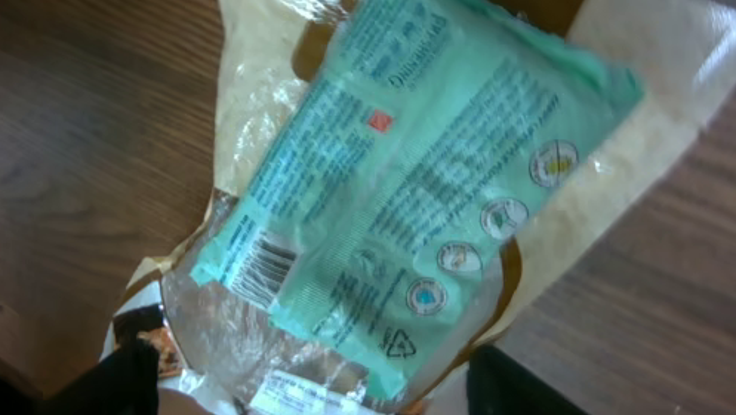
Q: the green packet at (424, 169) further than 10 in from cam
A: No
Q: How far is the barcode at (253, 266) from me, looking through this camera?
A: 14.2 cm.
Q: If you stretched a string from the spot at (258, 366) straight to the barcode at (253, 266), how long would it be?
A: It's about 6.3 cm.
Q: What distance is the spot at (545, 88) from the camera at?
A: Close to 12.0 cm.
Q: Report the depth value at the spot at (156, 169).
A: Roughly 22.1 cm from the viewpoint.
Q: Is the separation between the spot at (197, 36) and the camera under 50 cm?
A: Yes
